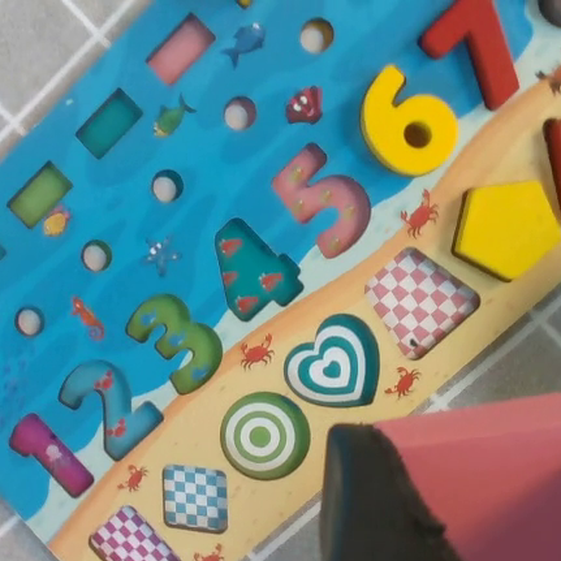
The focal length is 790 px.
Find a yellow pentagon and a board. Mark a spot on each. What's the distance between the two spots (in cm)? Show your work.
Yellow pentagon: at (508, 228), depth: about 28.2 cm
Board: at (285, 208), depth: about 29.7 cm
Difference across the image: about 7.7 cm
Depth difference = 29.7 - 28.2 = 1.5 cm
Distance = sqrt(difference across the image^2 + depth difference^2) = sqrt(7.7^2 + 1.5^2) = 7.8 cm
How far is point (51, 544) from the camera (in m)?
0.316
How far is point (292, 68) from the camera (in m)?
0.293
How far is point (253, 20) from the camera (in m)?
0.293
